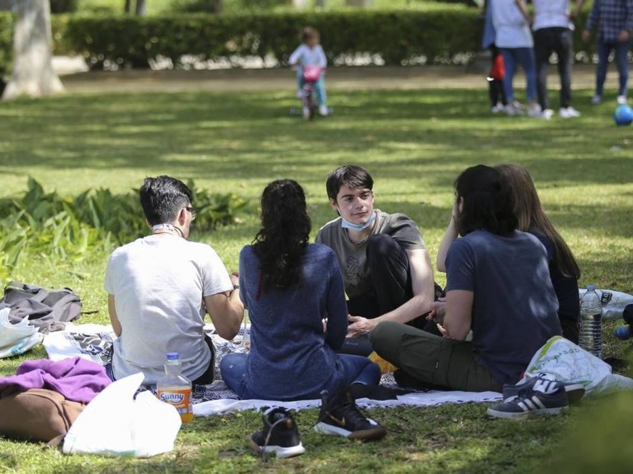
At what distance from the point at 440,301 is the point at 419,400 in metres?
1.73

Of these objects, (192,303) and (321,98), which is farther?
(321,98)

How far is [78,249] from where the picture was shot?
659 inches

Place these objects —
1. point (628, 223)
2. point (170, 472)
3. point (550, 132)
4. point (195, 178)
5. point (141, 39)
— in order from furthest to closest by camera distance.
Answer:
point (141, 39)
point (550, 132)
point (195, 178)
point (628, 223)
point (170, 472)

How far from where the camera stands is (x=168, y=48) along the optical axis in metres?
48.6

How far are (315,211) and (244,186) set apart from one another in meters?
3.23

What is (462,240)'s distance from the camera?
9.64m

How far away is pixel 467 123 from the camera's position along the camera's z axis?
31484 millimetres

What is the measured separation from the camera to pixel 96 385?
945 centimetres

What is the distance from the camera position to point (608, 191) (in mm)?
21026

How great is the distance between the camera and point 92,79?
47.5 metres

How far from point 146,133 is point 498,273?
23203mm

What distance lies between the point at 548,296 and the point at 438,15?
3511 cm

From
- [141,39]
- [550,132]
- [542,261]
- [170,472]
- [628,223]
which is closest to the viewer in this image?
[170,472]

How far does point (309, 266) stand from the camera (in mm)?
9555

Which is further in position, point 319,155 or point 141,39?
point 141,39

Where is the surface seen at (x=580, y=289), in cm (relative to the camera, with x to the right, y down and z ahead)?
(158, 32, 1371)

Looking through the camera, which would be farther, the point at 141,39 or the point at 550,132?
the point at 141,39

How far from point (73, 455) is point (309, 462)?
3.04 feet

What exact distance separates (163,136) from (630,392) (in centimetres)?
2769

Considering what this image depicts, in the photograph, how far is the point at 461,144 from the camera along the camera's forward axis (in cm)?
2781

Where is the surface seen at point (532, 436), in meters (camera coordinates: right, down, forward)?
(0.81, 0.75, 8.60)

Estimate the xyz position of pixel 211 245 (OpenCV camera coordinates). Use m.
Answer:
(-0.79, 0.06, 17.34)
